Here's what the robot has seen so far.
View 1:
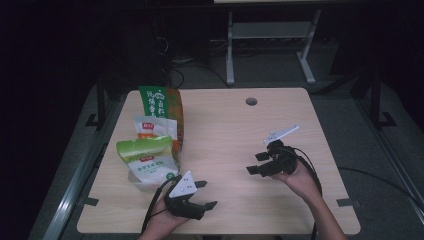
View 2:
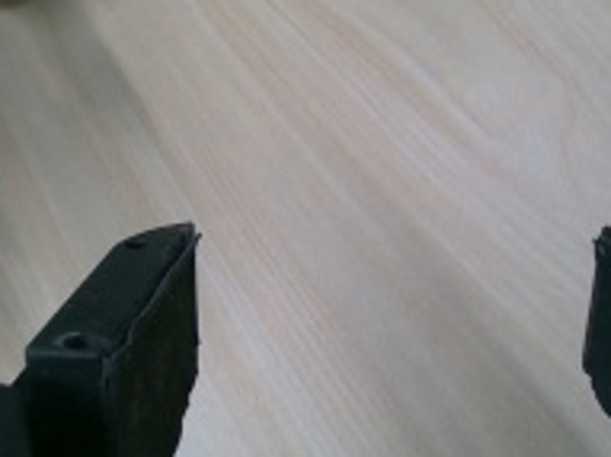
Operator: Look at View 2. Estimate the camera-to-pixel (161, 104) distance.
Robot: Looks like 9.4 inches.
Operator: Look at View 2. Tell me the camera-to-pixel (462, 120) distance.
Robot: I'd say 8.0 inches.
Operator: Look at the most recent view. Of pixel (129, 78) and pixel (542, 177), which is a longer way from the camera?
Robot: Looks like pixel (129, 78).
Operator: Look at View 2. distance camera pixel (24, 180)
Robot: Maybe 9.5 inches.
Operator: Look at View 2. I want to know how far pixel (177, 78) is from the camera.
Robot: It's 9.5 inches away.
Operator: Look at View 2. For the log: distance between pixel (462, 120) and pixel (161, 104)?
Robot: I'd say 4.0 inches.
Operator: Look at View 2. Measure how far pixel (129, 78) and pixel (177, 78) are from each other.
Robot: 0.8 inches
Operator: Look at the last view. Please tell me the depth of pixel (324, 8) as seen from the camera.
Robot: Maybe 9.3 inches.
